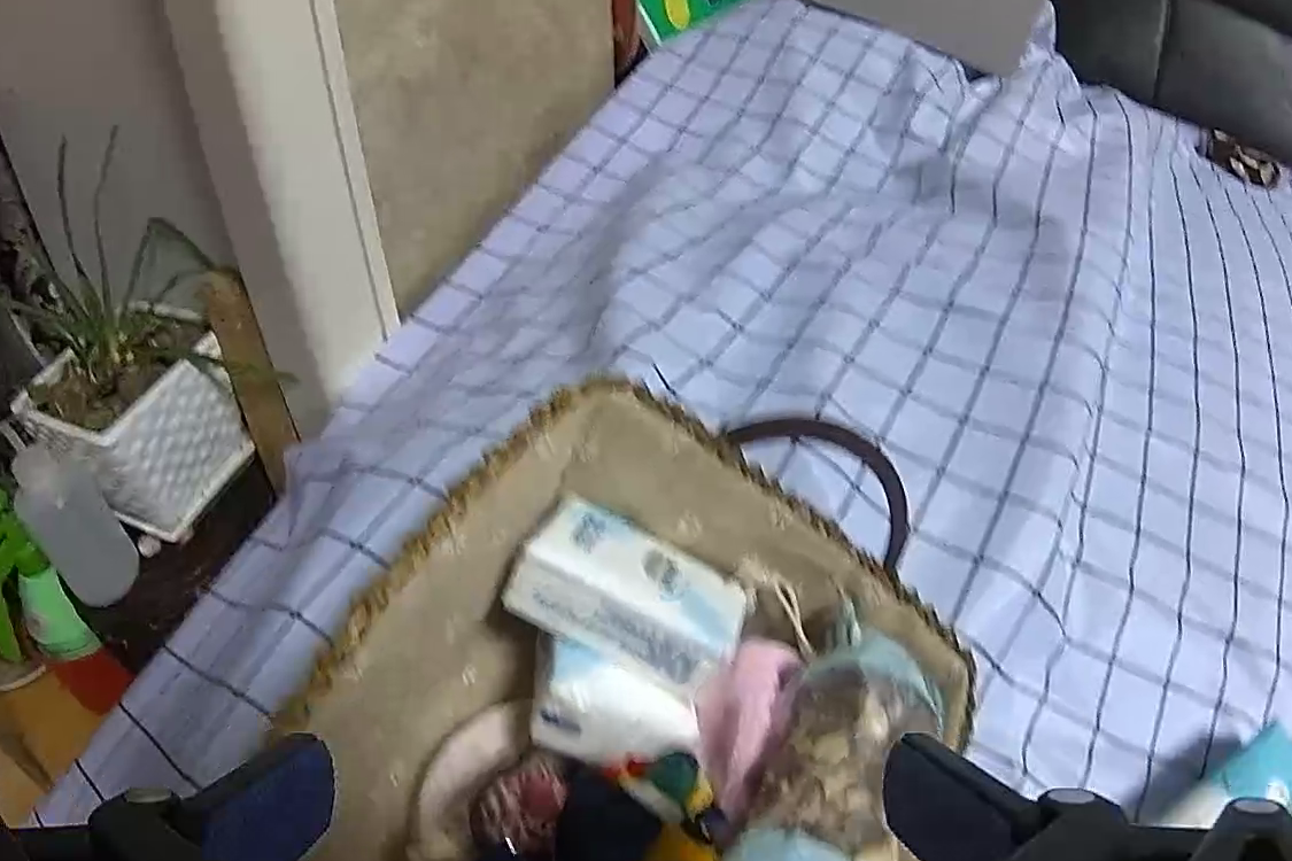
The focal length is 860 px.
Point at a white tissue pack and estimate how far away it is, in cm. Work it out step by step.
Location: (590, 579)
Edge pixels: (525, 545), (734, 649)
Apparent size = √((734 − 525)² + (649 − 545)²) = 233 px
True size ≈ 7.2 cm
Depth = focal length × true size ÷ apparent size = 860 × 7.2 ÷ 233 = 26.6 cm
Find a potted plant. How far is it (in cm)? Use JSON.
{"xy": [137, 397], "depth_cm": 50.0}
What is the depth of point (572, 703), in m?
0.256
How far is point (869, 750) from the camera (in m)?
0.241
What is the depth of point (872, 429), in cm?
40.7
